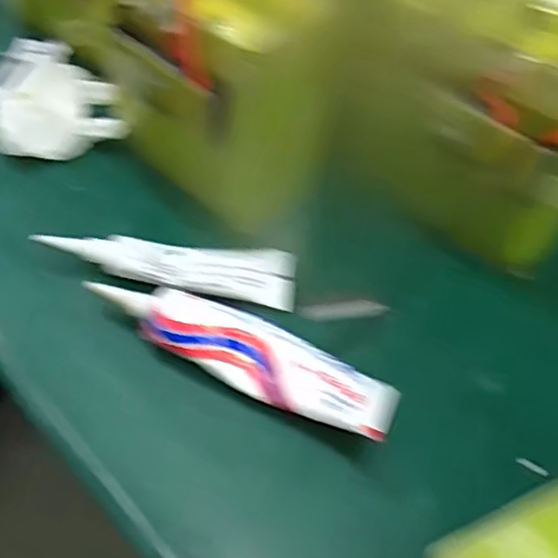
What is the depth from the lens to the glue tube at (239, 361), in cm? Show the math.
Opposite edges: (82, 283), (383, 440)
True span across the view ≈ 18.8 cm
Apparent span = √((383 − 82)² + (440 − 283)²) = 339 px
Focal length ≈ 640 px
Depth = focal length × true span / apparent span = 640 × 18.8 / 339 = 35.5 cm
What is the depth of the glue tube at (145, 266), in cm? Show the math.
Opposite edges: (32, 234), (295, 286)
True span across the view ≈ 17.0 cm
Apparent span = √((295 − 32)² + (286 − 234)²) = 268 px
Depth = focal length × true span / apparent span = 640 × 17.0 / 268 = 40.6 cm
